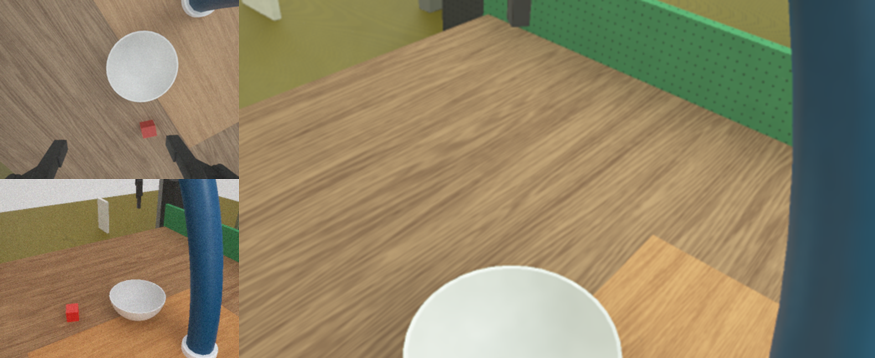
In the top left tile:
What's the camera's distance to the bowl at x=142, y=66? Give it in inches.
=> ~17.5 in
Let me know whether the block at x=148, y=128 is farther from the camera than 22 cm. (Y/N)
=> Y
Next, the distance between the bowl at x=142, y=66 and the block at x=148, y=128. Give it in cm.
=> ~18.4 cm
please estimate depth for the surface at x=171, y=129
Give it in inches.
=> ~20.5 in
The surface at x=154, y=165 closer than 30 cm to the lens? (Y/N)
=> N
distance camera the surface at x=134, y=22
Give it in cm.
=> ~41.1 cm
